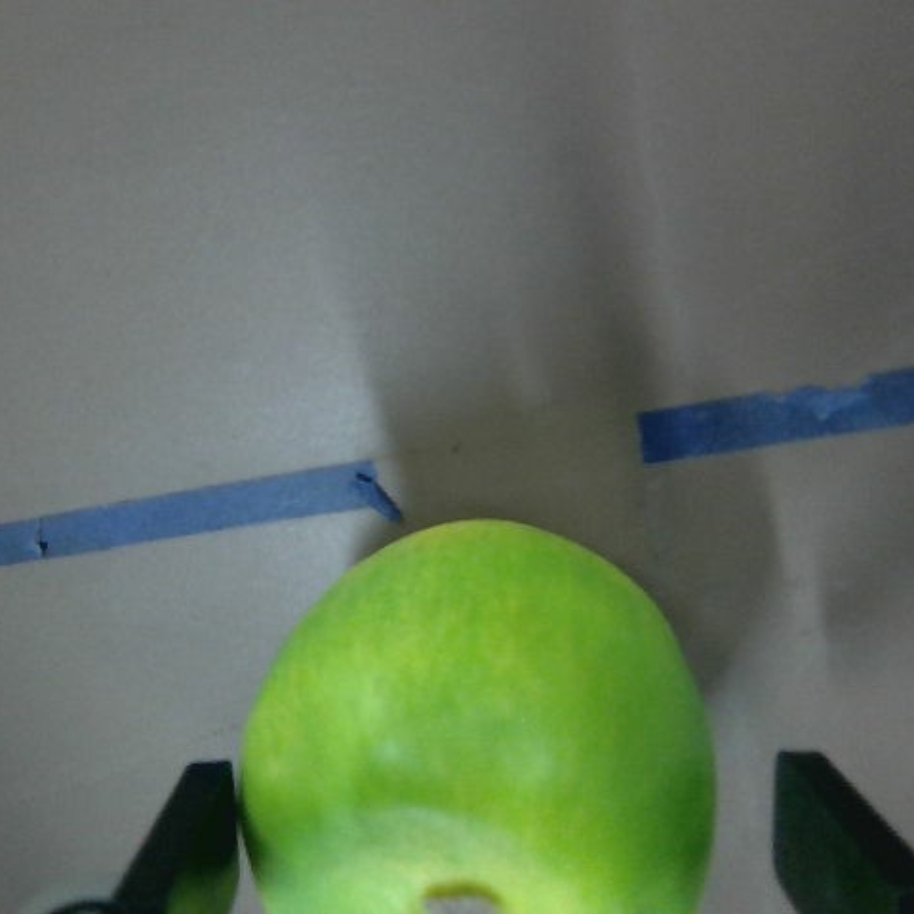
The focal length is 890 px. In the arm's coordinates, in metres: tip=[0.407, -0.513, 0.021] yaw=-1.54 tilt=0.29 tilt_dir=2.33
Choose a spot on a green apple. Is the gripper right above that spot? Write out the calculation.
Green apple: at (478, 718)
Spot straight below the gripper: (517, 696)
Offset right in the picture ~ 0.002 m
Offset up in the picture ~ 0.035 m (as if seen from straight overhead; perspective puts the point's pixel below the landing spot)
Picture right, in the arm's axes = (cos(yaw), sin(yaw)) = (cos(-1.54), sin(-1.54)) = (0.031, -1.000)
Picture up, in the arm's axes = (-sin(yaw), cos(yaw)) = (1.000, 0.031)
Move = offset right * picture right + offset up * picture up = 0.002 * (0.031, -1.000) + 0.035 * (1.000, 0.031) = (0.035, -0.001) m
Goal = tip + move = (0.407, -0.513) + (0.035, -0.001) = (0.442, -0.514) m
Distance to move = sqrt(0.035**2 + (-0.001)**2) = 0.035 m
Lined up (within 0.02 m)? 0.035 >= 0.02, so no
